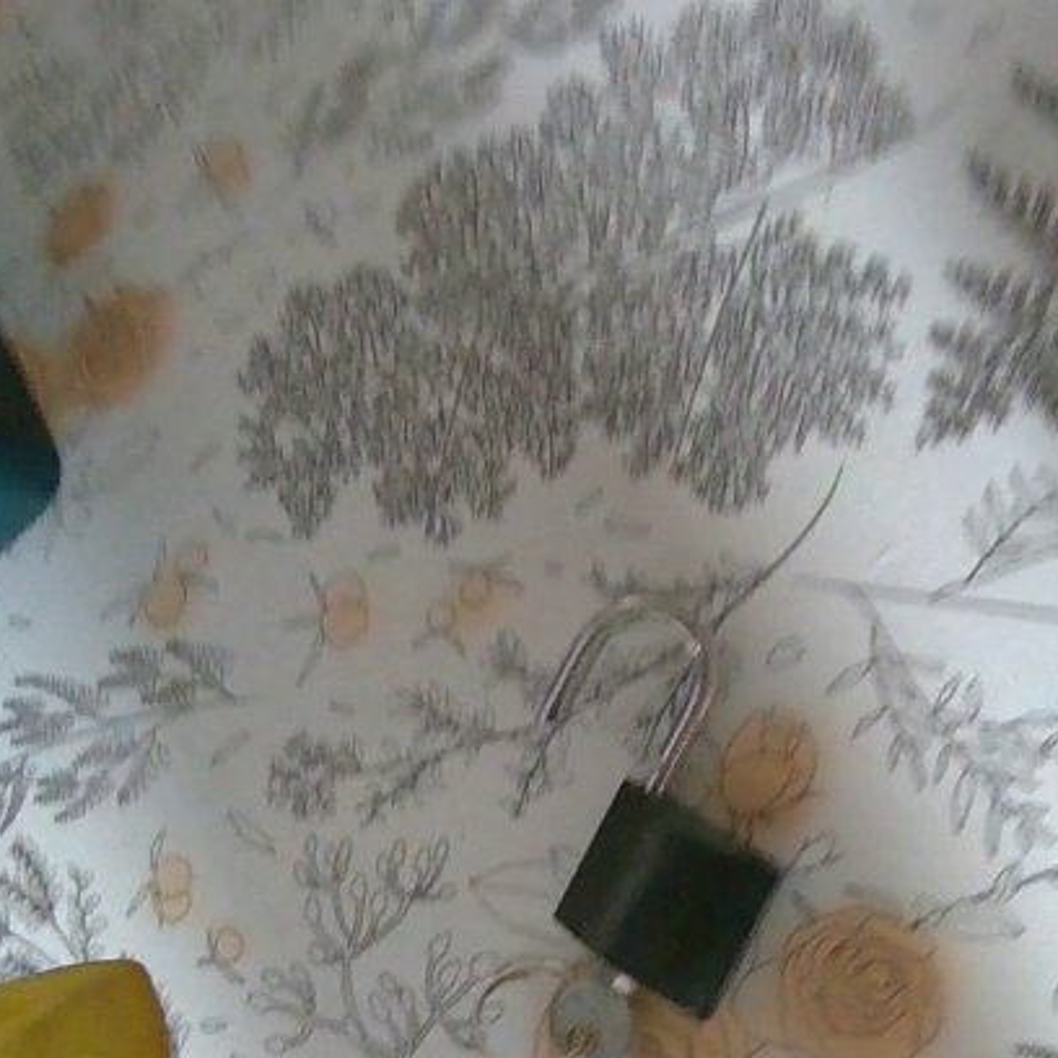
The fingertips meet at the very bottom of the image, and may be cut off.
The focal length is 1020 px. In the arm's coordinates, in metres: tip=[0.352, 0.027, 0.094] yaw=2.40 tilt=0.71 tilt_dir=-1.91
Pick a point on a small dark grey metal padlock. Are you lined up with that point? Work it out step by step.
Small dark grey metal padlock: at (665, 898)
Spot straight below the gripper: (822, 925)
Gap right in the picture: about -0.024 m
Gap up in the picture: about 0.005 m
Picture right, in the arm's axes = (cos(yaw), sin(yaw)) = (cos(2.40), sin(2.40)) = (-0.737, 0.675)
Picture up, in the arm's axes = (-sin(yaw), cos(yaw)) = (-0.675, -0.737)
Move = gap right * picture right + gap up * picture up = -0.024 * (-0.737, 0.675) + 0.005 * (-0.675, -0.737) = (0.014, -0.020) m
Target = tip + move = (0.352, 0.027) + (0.014, -0.020) = (0.366, 0.007) m
Distance to move = sqrt(0.014^2 + (-0.020)^2) = 0.024 m
Lined up (within 0.02 m)? 0.024 >= 0.02, so no
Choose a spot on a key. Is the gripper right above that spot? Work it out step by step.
Key: at (589, 1020)
Spot straight below the gripper: (822, 925)
Gap right in the picture: about -0.043 m
Gap up in the picture: about -0.017 m
Picture right, in the arm's axes = (cos(yaw), sin(yaw)) = (cos(2.40), sin(2.40)) = (-0.737, 0.675)
Picture up, in the arm's axes = (-sin(yaw), cos(yaw)) = (-0.675, -0.737)
Move = gap right * picture right + gap up * picture up = -0.043 * (-0.737, 0.675) + (-0.017) * (-0.675, -0.737) = (0.043, -0.016) m
Target = tip + move = (0.352, 0.027) + (0.043, -0.016) = (0.395, 0.011) m
Distance to move = sqrt(0.043^2 + (-0.016)^2) = 0.046 m
Lined up (within 0.02 m)? 0.046 >= 0.02, so no
